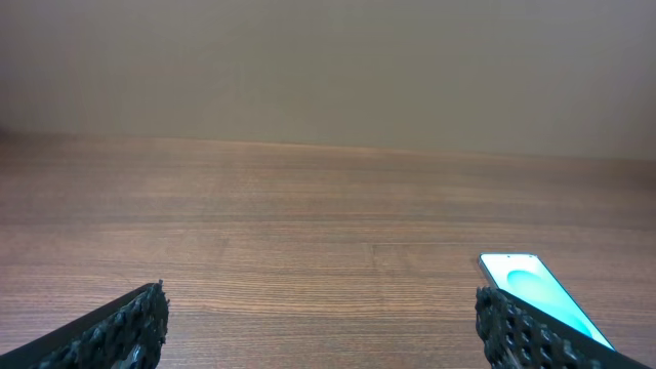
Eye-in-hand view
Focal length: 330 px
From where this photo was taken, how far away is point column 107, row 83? 56.3 cm
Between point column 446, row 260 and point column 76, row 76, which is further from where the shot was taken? point column 76, row 76
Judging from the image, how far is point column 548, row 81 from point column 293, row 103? 46.0 cm
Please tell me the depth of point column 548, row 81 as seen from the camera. 59.1 cm
